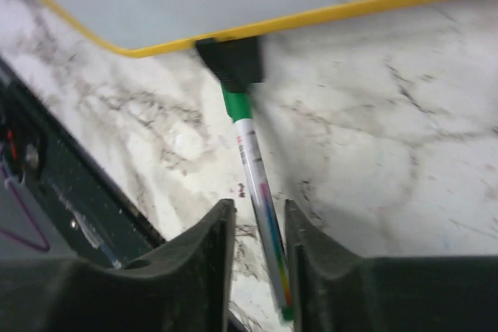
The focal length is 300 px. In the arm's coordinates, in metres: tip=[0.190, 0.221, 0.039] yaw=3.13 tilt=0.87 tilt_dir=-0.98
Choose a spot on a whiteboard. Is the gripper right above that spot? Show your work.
Whiteboard: at (142, 28)
Going straight down, the gripper lands at: (260, 206)
Error right in the picture ~ -0.061 m
Error up in the picture ~ 0.089 m
Picture right, in the arm's axes = (cos(yaw), sin(yaw)) = (cos(3.13), sin(3.13)) = (-1.000, 0.012)
Picture up, in the arm's axes = (-sin(yaw), cos(yaw)) = (-0.012, -1.000)
Move = error right * picture right + error up * picture up = -0.061 * (-1.000, 0.012) + 0.089 * (-0.012, -1.000) = (0.060, -0.090) m
Goal = tip + move = (0.190, 0.221) + (0.060, -0.090) = (0.250, 0.131) m
Distance to move = sqrt(0.060**2 + (-0.090)**2) = 0.108 m
Lined up (within 0.02 m)? 0.108 >= 0.02, so no
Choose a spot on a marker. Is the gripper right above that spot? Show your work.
Marker: at (236, 100)
Going straight down, the gripper lands at: (260, 206)
Error right in the picture ~ -0.015 m
Error up in the picture ~ 0.052 m
Picture right, in the arm's axes = (cos(yaw), sin(yaw)) = (cos(3.13), sin(3.13)) = (-1.000, 0.012)
Picture up, in the arm's axes = (-sin(yaw), cos(yaw)) = (-0.012, -1.000)
Move = error right * picture right + error up * picture up = -0.015 * (-1.000, 0.012) + 0.052 * (-0.012, -1.000) = (0.014, -0.052) m
Goal = tip + move = (0.190, 0.221) + (0.014, -0.052) = (0.204, 0.169) m
Distance to move = sqrt(0.014**2 + (-0.052)**2) = 0.054 m
Lined up (within 0.02 m)? 0.054 >= 0.02, so no
